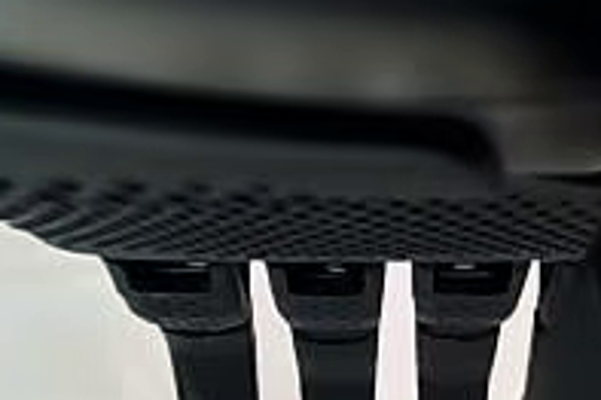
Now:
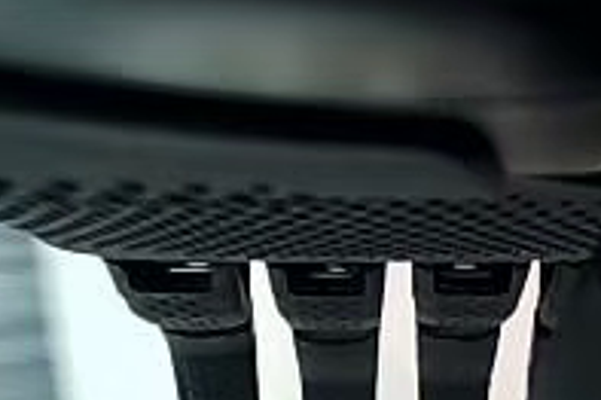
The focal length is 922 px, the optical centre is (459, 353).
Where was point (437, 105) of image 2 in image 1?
on the gripper
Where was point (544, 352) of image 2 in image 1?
on the gripper
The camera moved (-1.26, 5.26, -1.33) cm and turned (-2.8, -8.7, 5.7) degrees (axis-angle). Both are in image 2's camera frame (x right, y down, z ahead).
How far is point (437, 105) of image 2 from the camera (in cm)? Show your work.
Match in image 1: it moves with the camera, so can't triangulate
Depth ~ 6.3 cm
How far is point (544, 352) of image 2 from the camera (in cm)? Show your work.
Match in image 1: it moves with the camera, so can't triangulate
Depth ~ 8.0 cm
